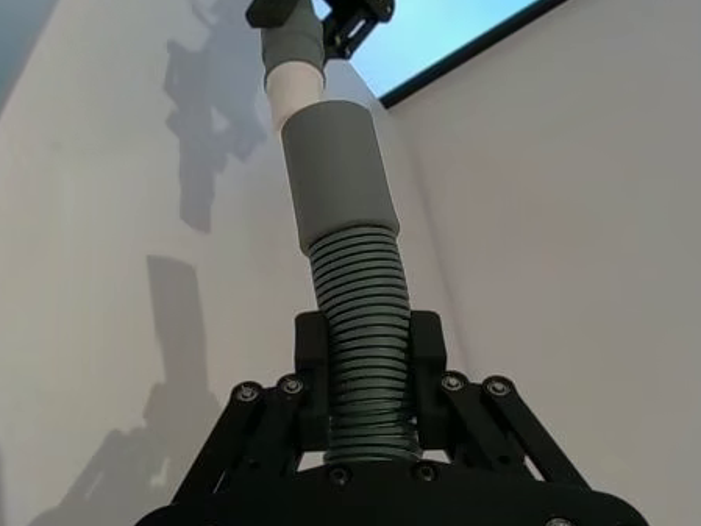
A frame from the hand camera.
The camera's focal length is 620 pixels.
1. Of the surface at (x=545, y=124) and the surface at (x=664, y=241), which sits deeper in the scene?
the surface at (x=545, y=124)
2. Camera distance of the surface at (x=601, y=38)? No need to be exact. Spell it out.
nine hundred two millimetres
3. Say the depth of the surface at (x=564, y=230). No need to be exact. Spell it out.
eight hundred three millimetres
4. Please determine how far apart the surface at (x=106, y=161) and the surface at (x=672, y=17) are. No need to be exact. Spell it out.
eight hundred seventeen millimetres
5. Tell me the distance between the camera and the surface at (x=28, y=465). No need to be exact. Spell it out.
one hundred ninety-nine millimetres
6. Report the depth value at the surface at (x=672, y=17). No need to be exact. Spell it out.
eight hundred thirty-five millimetres
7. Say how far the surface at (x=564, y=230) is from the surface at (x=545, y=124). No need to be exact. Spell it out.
one hundred eighty-nine millimetres
